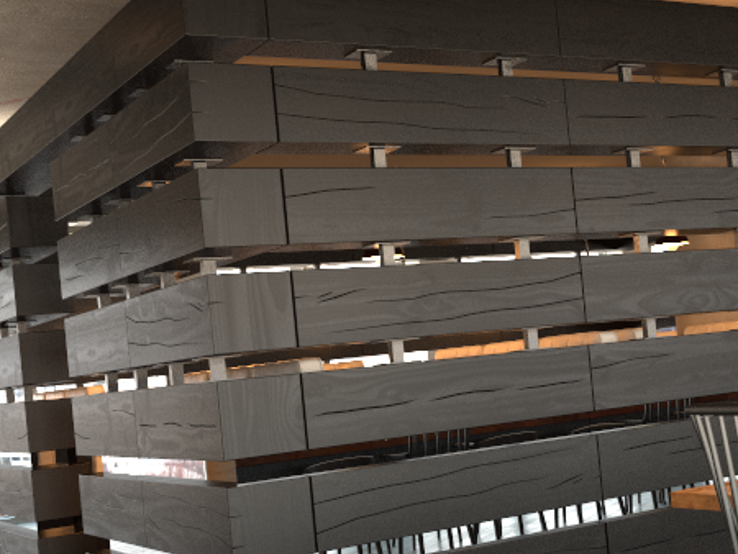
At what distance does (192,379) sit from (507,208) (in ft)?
6.70

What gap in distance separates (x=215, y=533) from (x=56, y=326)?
5724 mm

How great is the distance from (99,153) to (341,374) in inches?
72.1

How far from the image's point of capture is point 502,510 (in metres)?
5.75

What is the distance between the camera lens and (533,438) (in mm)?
5885

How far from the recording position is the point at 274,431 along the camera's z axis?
5.47 metres

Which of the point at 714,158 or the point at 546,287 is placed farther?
the point at 714,158

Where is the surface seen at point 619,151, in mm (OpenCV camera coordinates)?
(1083, -577, 6260)

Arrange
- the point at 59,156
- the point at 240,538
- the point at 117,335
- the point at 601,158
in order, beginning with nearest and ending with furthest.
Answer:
the point at 240,538 → the point at 117,335 → the point at 59,156 → the point at 601,158

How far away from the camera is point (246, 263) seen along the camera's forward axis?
11537mm

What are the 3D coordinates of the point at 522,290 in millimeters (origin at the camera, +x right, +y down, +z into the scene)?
(612, 56, 5866)

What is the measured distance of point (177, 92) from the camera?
5617 millimetres

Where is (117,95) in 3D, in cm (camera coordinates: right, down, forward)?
(-99, -77, 658)

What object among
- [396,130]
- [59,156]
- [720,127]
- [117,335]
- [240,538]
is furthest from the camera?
[59,156]

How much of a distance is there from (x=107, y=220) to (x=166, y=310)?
925mm

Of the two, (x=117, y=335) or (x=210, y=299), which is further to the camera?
(x=117, y=335)

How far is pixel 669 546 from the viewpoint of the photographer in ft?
19.7

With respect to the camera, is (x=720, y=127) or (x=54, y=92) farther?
(x=54, y=92)

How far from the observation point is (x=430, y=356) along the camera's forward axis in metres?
16.9

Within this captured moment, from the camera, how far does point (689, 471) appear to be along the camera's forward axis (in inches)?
239

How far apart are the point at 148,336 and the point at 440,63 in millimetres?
1624

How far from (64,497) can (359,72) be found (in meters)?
4.05

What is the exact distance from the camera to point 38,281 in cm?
889
